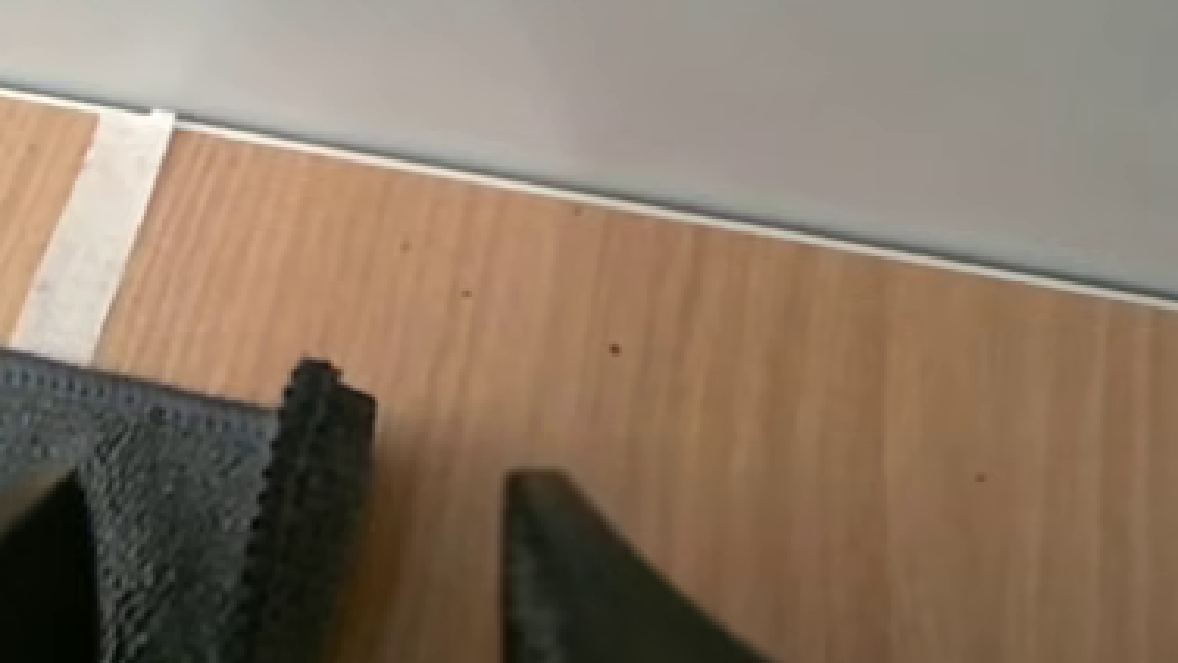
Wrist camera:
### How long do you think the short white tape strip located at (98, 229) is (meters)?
Approximately 0.036 m

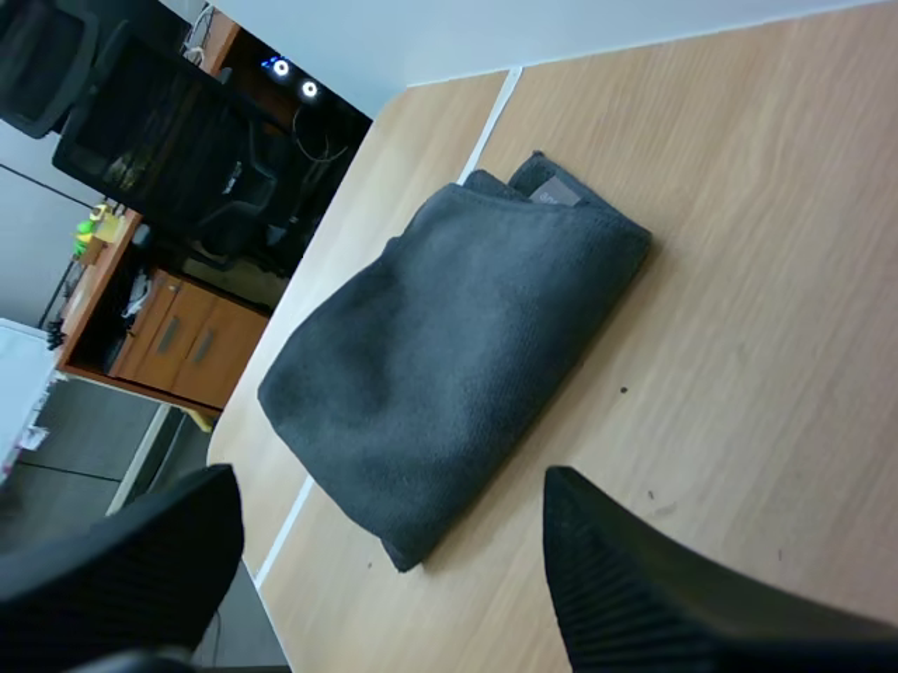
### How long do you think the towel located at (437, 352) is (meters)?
Approximately 0.233 m

